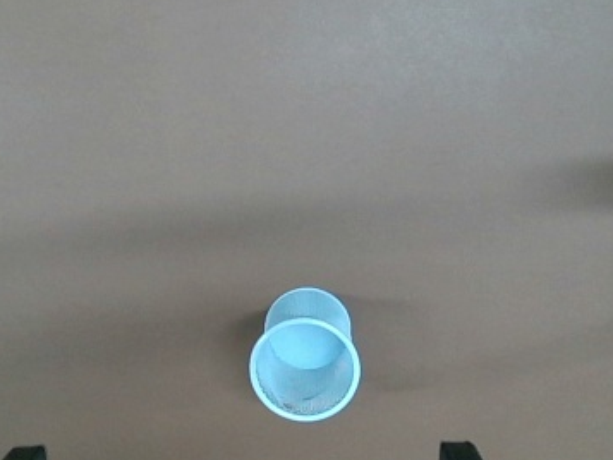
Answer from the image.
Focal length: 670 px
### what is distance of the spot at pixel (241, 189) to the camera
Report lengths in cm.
61.7 cm

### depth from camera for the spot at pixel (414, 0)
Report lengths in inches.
22.9 in

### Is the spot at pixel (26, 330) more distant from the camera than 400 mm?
yes

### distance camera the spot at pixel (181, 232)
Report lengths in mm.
626 mm

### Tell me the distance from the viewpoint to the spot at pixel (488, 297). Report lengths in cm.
62.8 cm

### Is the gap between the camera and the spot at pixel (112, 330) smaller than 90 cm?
yes

